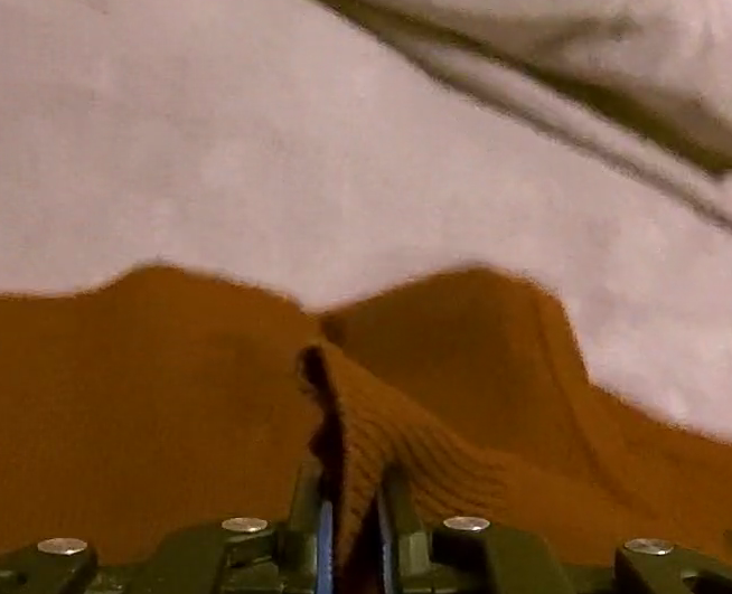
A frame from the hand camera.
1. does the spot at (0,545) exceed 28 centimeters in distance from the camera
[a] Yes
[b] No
b
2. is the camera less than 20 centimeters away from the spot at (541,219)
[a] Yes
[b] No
b
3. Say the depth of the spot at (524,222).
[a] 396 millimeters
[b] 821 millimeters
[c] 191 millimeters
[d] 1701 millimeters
a
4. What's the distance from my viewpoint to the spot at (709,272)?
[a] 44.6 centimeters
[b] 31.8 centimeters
a
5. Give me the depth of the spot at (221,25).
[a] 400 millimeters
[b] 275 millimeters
a
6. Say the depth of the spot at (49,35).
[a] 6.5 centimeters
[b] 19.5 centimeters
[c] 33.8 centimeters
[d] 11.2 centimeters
c
